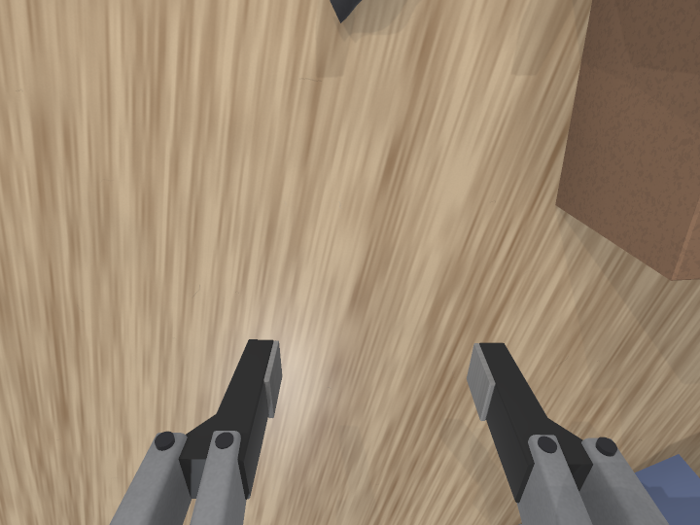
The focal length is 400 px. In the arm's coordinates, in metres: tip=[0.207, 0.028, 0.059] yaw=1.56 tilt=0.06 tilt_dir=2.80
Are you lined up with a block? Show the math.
Block: at (674, 490)
Spot straight below the gripper: (363, 255)
Gap right in the picture ≈ 0.224 m
Gap up in the picture ≈ -0.174 m
Picture right, in the arm's axes = (cos(yaw), sin(yaw)) = (cos(1.56), sin(1.56)) = (0.011, 1.000)
Picture up, in the arm's axes = (-sin(yaw), cos(yaw)) = (-1.000, 0.011)
Move = gap right × picture right + gap up × picture up = 0.224 × (0.011, 1.000) + (-0.174) × (-1.000, 0.011) = (0.176, 0.222) m
Goal = tip + move = (0.207, 0.028) + (0.176, 0.222) = (0.383, 0.250) m
Distance to move = √(0.176² + 0.222²) = 0.283 m
Lined up (within 0.02 m)? 0.283 ≥ 0.02, so no
